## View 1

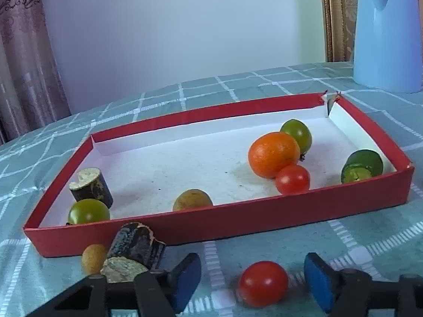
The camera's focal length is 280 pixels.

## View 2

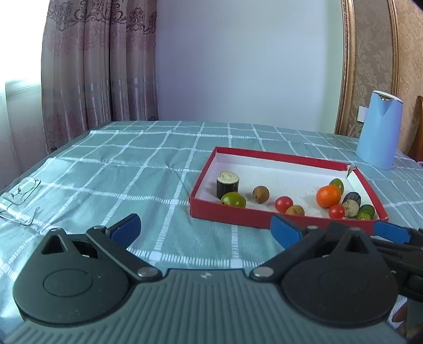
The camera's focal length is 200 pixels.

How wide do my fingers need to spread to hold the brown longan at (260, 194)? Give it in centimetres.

About 2.6cm

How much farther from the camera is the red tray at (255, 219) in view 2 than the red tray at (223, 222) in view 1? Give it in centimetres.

5.7cm

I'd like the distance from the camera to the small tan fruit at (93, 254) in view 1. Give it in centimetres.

About 15.9cm

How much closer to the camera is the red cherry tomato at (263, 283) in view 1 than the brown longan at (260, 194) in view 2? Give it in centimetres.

15.0cm

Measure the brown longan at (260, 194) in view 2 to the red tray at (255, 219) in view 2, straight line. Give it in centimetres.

About 5.9cm

